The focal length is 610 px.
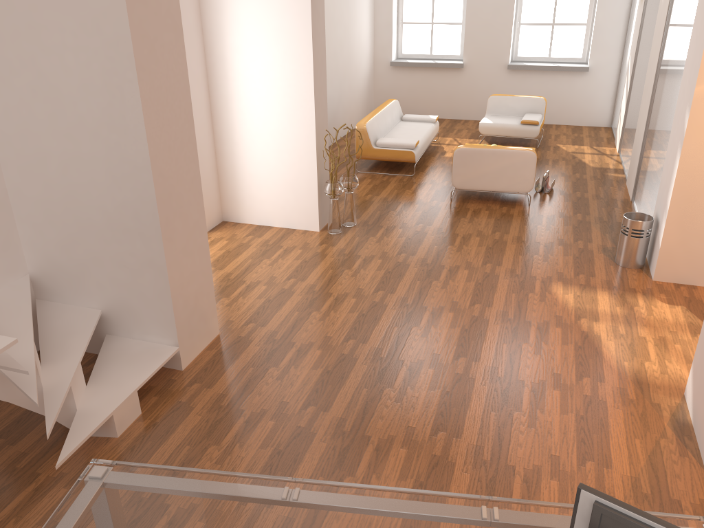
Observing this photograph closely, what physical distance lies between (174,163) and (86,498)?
215cm

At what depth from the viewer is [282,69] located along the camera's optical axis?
574 centimetres

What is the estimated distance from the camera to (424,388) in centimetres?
389

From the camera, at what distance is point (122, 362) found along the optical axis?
3867mm

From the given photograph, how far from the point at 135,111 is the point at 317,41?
2.75m

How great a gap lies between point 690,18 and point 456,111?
246 inches

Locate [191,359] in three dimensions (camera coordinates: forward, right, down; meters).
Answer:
(4.19, -1.10, 0.66)

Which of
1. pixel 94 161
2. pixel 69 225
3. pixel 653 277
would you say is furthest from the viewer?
pixel 653 277

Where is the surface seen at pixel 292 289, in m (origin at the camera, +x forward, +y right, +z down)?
(5.15, -0.50, 0.22)

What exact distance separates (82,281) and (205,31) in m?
2.97

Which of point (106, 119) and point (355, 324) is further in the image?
point (355, 324)

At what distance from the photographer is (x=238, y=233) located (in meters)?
6.32

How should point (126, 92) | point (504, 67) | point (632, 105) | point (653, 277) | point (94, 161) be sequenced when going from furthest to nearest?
point (504, 67), point (632, 105), point (653, 277), point (94, 161), point (126, 92)

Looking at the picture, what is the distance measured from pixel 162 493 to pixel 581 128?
10.0 metres

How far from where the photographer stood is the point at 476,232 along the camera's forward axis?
6.28m

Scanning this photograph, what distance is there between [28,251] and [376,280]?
2.68 metres

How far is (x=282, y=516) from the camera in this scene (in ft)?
6.66

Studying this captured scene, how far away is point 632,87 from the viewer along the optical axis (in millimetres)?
8380

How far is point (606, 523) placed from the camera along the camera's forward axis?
1.55 metres

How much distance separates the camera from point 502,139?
9.88 m

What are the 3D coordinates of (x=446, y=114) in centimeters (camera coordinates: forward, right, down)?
(1134, 176, -278)

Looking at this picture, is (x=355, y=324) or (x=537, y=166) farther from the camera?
(x=537, y=166)

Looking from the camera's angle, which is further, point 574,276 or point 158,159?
point 574,276
